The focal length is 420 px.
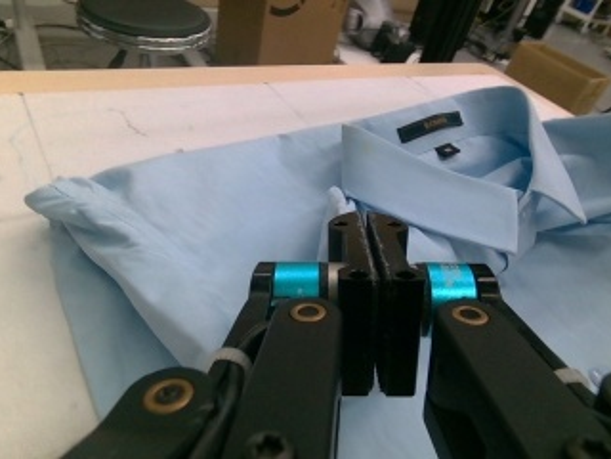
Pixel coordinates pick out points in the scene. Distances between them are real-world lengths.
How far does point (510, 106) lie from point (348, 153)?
135 mm

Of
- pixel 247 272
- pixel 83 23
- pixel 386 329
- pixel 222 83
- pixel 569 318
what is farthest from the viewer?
pixel 83 23

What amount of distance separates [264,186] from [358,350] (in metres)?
0.191

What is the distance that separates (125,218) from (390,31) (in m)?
2.486

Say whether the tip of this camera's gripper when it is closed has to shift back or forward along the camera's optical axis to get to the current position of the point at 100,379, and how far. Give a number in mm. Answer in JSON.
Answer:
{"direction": "forward", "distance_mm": 56}

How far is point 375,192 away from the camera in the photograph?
0.226 metres

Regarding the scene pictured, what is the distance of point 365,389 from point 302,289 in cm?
2.5

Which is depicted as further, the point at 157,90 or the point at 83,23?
the point at 83,23

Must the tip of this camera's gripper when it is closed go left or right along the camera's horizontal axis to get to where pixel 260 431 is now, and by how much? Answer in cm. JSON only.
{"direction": "left", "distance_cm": 2.0}

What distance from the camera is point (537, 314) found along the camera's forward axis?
9.64 inches

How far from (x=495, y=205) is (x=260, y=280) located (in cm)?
16.8

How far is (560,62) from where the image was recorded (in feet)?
6.434

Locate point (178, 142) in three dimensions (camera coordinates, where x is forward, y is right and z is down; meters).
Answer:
(0.300, -0.090, -0.062)

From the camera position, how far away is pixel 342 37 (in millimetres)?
2438

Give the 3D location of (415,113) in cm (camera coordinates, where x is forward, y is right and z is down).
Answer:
(26.9, 7.2, -7.6)

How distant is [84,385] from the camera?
167mm

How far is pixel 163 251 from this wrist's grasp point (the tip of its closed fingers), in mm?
118

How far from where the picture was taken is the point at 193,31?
105.5 cm

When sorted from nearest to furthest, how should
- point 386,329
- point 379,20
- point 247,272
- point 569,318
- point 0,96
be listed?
point 386,329, point 247,272, point 569,318, point 0,96, point 379,20

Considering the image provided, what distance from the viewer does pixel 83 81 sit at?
333 millimetres

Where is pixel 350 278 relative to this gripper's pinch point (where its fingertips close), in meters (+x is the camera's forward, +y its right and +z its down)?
(-0.029, -0.006, 0.002)

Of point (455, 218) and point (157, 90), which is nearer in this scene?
point (455, 218)

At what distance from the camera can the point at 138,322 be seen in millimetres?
190

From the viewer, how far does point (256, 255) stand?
0.731ft

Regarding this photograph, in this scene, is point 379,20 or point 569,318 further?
point 379,20

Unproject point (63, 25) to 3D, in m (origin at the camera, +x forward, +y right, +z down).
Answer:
(1.874, -1.068, -0.901)

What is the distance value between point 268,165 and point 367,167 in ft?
0.253
